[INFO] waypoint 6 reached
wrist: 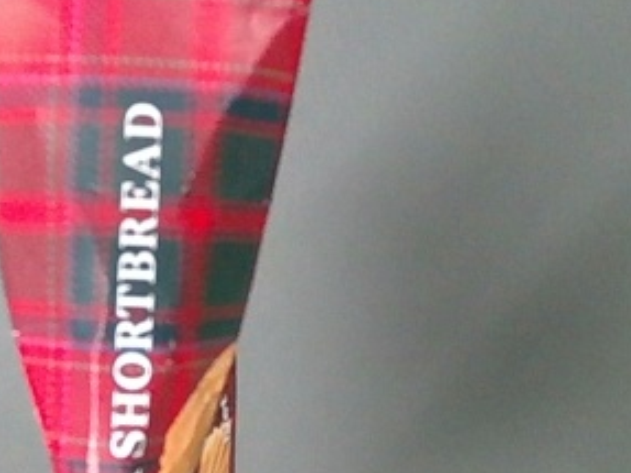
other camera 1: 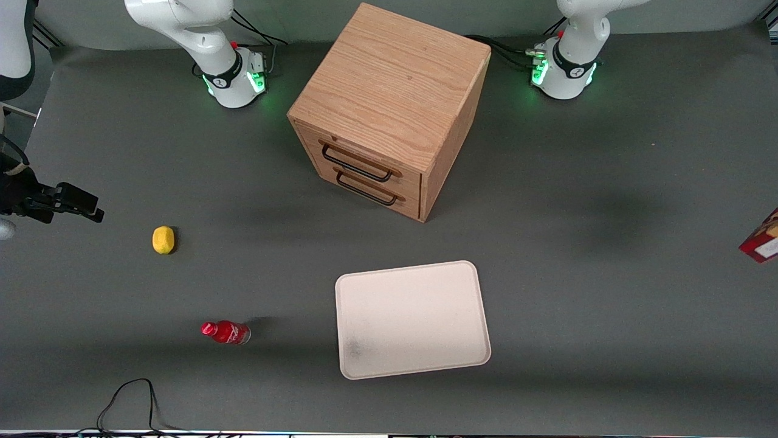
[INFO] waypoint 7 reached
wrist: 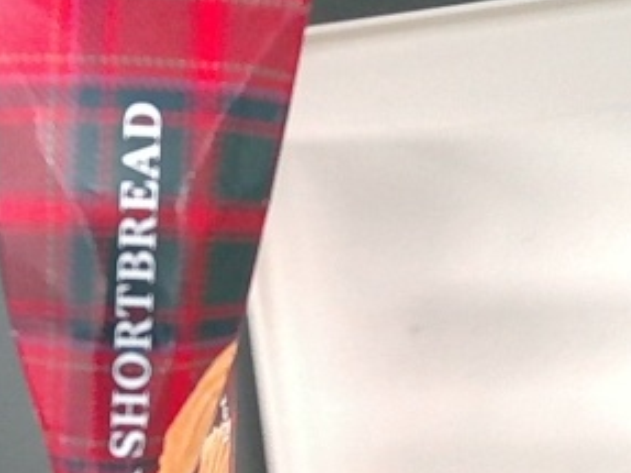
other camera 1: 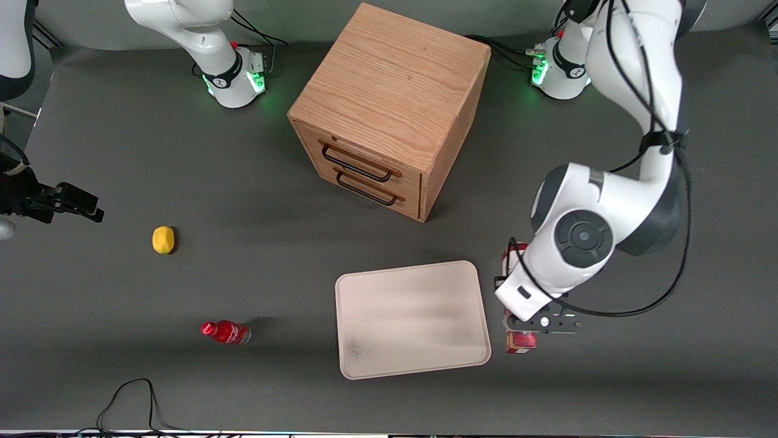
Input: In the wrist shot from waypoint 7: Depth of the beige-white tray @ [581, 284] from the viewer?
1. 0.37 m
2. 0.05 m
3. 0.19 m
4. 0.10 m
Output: 1
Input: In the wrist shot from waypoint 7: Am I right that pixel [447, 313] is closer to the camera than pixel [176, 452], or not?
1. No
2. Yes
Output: 1
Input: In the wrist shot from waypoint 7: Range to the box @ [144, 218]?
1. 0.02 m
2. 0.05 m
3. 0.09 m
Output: 3
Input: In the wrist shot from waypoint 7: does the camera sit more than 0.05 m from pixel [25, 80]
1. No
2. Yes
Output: 2
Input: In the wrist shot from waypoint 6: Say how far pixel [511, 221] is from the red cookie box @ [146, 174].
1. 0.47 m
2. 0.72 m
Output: 1
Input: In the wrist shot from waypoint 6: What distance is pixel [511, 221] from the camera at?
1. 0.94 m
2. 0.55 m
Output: 2
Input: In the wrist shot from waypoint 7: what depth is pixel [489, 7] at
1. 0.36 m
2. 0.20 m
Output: 1
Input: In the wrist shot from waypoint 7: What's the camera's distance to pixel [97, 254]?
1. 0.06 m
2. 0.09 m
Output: 2
